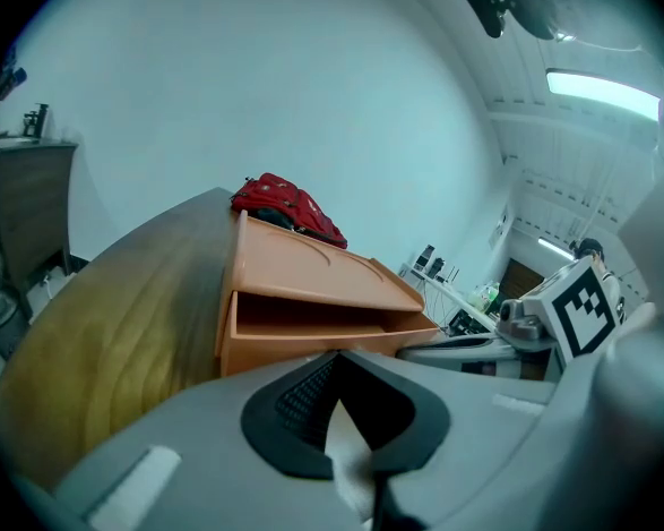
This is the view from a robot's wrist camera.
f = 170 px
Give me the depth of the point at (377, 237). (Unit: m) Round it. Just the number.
1.25

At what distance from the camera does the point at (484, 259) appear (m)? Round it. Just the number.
2.14

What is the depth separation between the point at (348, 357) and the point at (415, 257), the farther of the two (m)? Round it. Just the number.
1.50

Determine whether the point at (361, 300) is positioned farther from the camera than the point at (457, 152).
no

